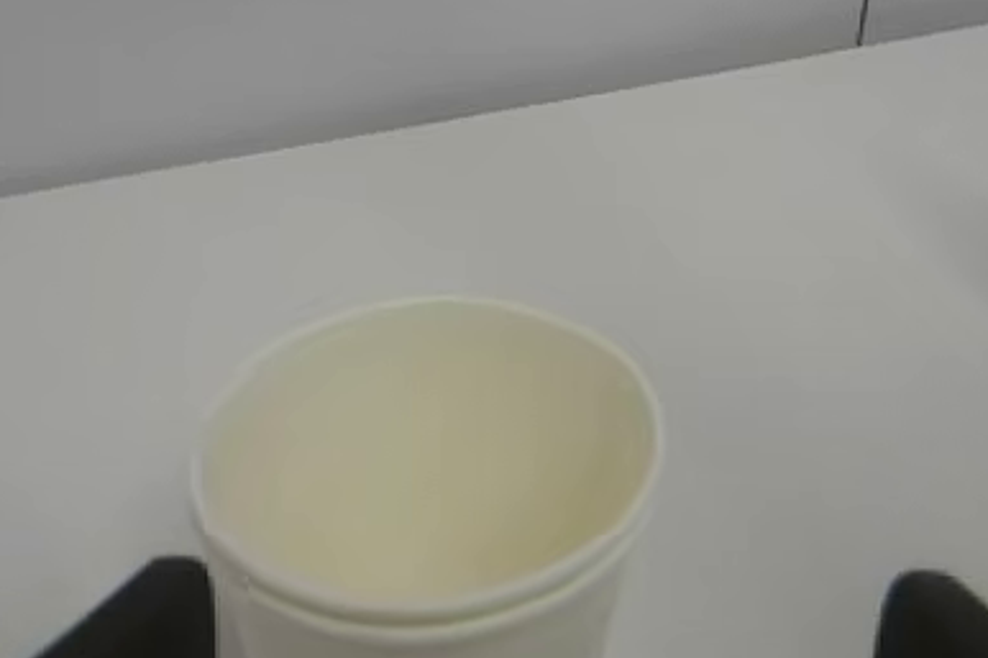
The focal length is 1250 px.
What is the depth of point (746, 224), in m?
0.425
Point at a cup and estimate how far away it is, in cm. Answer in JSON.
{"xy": [423, 472], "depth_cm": 22.9}
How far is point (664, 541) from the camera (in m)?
0.295
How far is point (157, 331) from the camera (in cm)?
36.2
